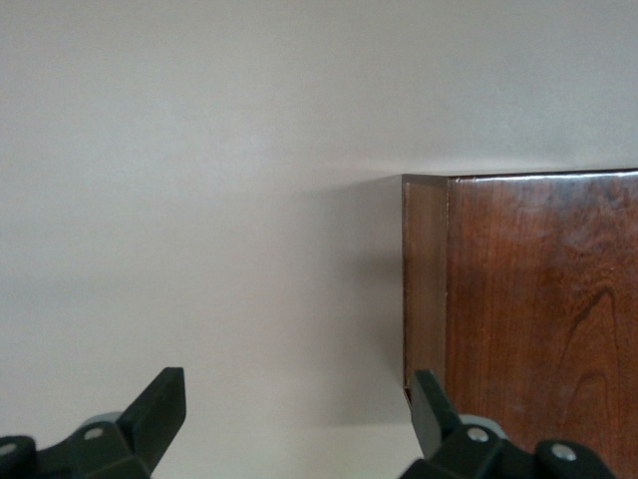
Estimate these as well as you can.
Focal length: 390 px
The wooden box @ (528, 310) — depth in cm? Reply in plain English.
The estimated depth of the wooden box @ (528, 310) from the camera is 38.0 centimeters.
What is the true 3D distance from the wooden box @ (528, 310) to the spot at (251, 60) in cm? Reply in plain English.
distance from the wooden box @ (528, 310) to the spot at (251, 60) is roughly 46.8 centimeters
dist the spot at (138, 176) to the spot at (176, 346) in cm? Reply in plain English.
The spot at (138, 176) and the spot at (176, 346) are 27.0 centimeters apart.
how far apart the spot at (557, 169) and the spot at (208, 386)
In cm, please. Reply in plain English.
As the crow flies, the spot at (557, 169) to the spot at (208, 386) is 63.3 centimeters.
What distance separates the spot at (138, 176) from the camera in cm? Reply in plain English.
From the viewpoint of this photo, the spot at (138, 176) is 56.5 centimeters away.
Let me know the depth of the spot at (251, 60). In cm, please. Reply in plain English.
The distance between the lens and the spot at (251, 60) is 53.6 centimeters.
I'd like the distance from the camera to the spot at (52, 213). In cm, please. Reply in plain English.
The range from the camera to the spot at (52, 213) is 57.5 centimeters.
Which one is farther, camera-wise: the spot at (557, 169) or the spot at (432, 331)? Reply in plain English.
Between the spot at (432, 331) and the spot at (557, 169), the one that lies farther from the camera is the spot at (557, 169).
